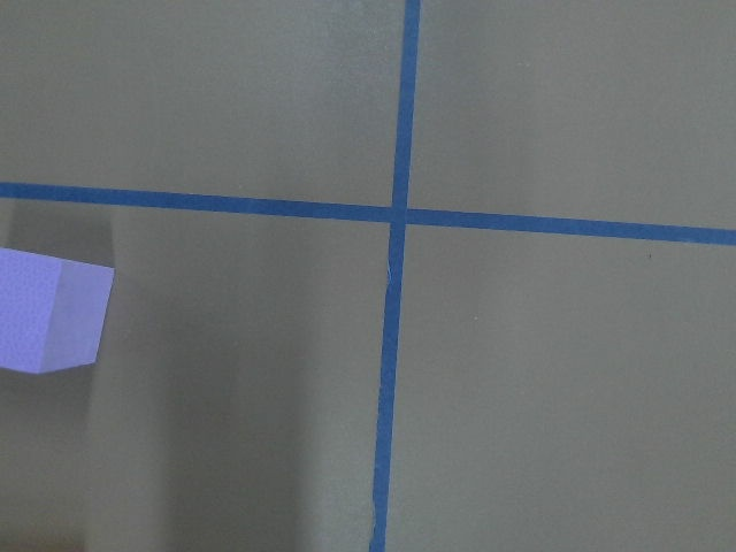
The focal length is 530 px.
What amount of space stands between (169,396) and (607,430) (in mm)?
280

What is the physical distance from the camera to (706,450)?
34.0 cm

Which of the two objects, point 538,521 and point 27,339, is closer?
point 27,339

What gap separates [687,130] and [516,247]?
0.137 m

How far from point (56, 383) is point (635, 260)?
378mm

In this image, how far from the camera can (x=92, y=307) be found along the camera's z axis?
31.8 cm

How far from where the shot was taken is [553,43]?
34.8 centimetres

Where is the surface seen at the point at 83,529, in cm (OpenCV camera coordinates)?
(-17.9, 16.1, 33.2)

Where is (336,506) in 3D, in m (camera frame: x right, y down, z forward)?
(-0.020, 0.147, 0.335)

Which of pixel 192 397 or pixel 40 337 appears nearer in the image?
pixel 40 337

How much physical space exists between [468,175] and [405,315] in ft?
0.327

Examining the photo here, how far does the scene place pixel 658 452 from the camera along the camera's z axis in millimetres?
340

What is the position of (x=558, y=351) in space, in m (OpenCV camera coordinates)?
(0.122, 0.050, 0.341)

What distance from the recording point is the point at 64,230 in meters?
0.338

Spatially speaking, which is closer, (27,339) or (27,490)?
(27,339)

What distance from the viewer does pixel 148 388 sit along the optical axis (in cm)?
33.6

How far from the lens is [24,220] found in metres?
0.337

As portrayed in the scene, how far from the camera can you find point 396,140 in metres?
0.344

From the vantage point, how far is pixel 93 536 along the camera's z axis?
0.332 m

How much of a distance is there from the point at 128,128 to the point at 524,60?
0.261m

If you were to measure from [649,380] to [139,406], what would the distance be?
32.6 cm
